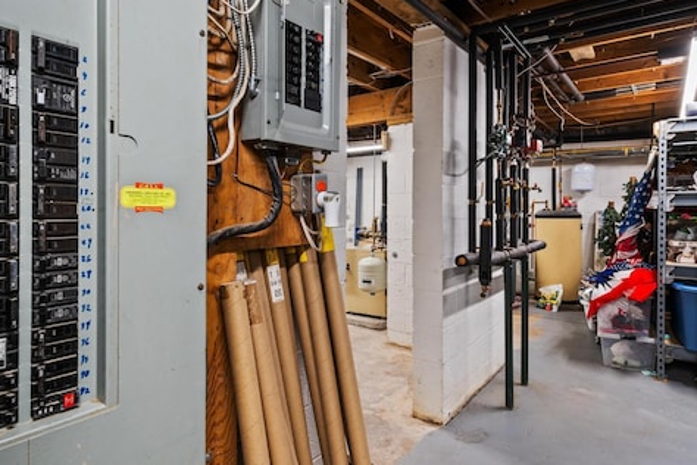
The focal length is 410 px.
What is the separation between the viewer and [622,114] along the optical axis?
5101 mm

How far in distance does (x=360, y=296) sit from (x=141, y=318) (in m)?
4.08

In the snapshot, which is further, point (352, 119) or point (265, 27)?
point (352, 119)

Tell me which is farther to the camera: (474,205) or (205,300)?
(474,205)

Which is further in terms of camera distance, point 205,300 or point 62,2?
point 205,300

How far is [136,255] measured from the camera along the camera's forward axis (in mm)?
783

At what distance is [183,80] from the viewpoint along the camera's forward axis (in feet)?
2.75

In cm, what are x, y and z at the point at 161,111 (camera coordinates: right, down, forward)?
(-37, -24, 80)

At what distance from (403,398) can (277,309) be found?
6.41 ft

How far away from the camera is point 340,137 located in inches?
50.9

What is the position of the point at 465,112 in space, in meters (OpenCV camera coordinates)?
(0.77, -0.79, 2.64)

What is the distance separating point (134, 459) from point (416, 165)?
81.9 inches

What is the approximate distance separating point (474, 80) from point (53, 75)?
90.5 inches

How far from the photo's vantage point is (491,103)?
8.66 feet

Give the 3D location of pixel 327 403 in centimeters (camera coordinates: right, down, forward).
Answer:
(-6, 51, 127)

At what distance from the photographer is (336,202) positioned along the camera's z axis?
1205mm

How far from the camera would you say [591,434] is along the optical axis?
7.50 ft

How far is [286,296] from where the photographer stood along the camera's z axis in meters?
1.24

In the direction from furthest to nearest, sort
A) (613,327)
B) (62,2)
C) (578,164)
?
(578,164)
(613,327)
(62,2)

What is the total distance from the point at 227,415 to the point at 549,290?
5131 mm

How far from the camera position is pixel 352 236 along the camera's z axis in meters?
6.33

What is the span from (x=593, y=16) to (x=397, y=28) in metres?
1.16

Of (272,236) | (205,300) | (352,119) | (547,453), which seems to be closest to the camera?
(205,300)
